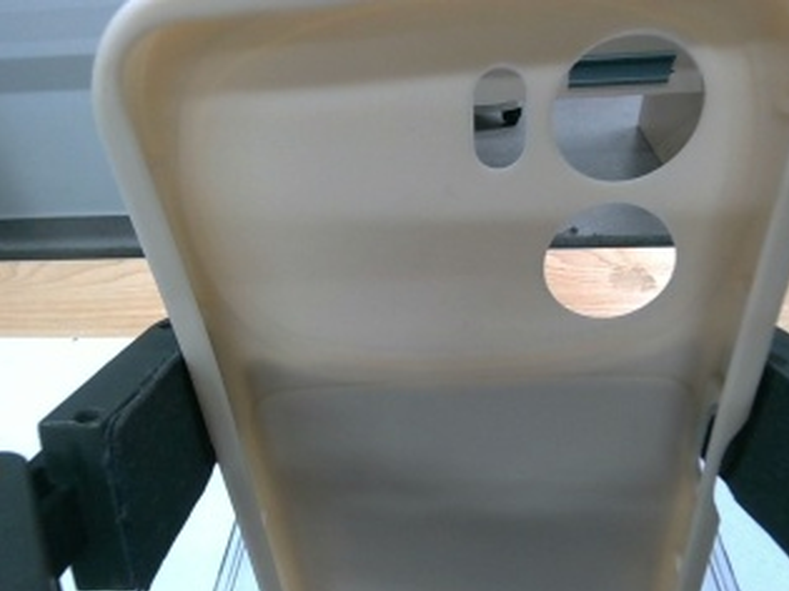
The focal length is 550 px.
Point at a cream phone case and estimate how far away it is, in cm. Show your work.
Pixel: (464, 311)
Edges: (166, 300), (780, 300)
Apparent size = 780 - 166 = 614 px
Actual size ≈ 7.7 cm
Depth = focal length * actual size / apparent size = 550 * 7.7 / 614 = 6.9 cm
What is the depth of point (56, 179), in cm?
140.5
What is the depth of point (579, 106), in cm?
192.8
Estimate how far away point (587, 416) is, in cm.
7.9
